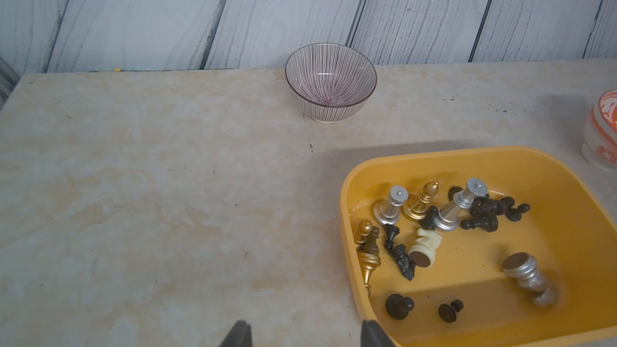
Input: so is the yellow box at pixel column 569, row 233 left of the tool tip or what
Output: No
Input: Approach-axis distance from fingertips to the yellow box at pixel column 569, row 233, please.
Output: 13.9cm
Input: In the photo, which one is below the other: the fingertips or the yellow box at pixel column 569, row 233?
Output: The fingertips
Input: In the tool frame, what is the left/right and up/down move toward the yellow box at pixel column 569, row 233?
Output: Right 27.1cm; down 6.6cm
